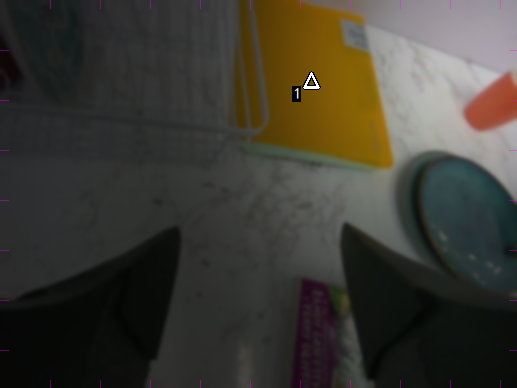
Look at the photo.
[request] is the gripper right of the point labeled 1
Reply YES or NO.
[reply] NO
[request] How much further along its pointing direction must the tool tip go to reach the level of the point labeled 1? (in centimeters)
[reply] 35.8
